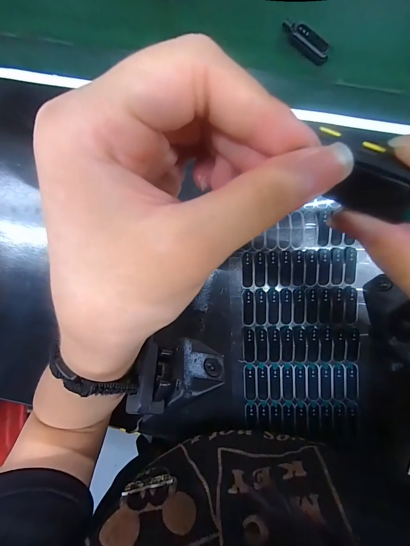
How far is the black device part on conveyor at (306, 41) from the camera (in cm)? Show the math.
Edge pixels: (284, 21), (327, 61)
Actual size ≈ 6.0 cm
Size in the image = √((327 - 284)² + (61 - 21)²) = 59 px
Focal length ≈ 270 px
Depth = focal length × actual size / size in the image = 270 × 6.0 / 59 = 27.5 cm
